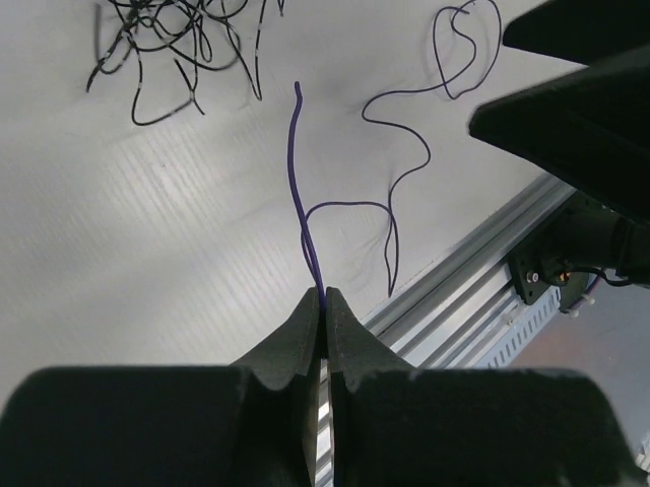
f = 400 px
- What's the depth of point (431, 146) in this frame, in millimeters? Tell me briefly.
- From where the picture was taken, point (431, 146) is about 346 millimeters away.
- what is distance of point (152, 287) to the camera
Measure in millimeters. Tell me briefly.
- The depth of point (152, 287) is 249 millimeters.
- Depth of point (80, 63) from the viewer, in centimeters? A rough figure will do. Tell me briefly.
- Seen from the camera, point (80, 63) lies at a depth of 22 centimeters.
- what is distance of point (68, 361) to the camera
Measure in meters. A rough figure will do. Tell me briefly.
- From the lens, point (68, 361) is about 0.23 meters away.
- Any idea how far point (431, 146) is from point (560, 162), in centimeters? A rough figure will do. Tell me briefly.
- Taking depth into account, point (431, 146) and point (560, 162) are 21 centimeters apart.
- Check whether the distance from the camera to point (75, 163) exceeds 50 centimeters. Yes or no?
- No.
